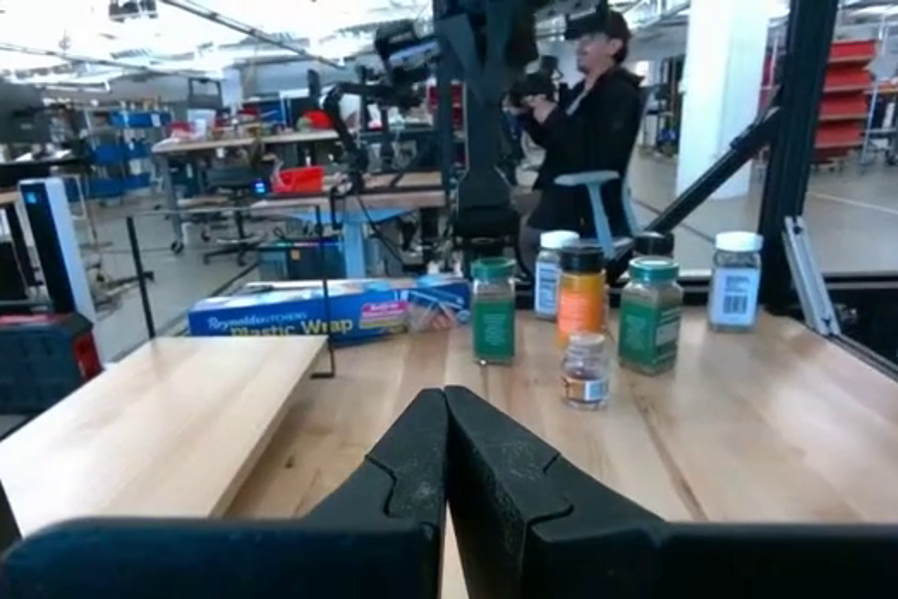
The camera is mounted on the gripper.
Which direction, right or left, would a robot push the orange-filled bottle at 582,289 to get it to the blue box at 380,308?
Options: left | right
left
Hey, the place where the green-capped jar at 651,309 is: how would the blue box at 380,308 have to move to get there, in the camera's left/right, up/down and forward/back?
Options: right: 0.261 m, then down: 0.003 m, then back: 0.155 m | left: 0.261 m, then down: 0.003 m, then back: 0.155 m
right: 0.261 m, then down: 0.003 m, then back: 0.155 m
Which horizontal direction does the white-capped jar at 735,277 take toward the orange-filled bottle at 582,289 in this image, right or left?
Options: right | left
left
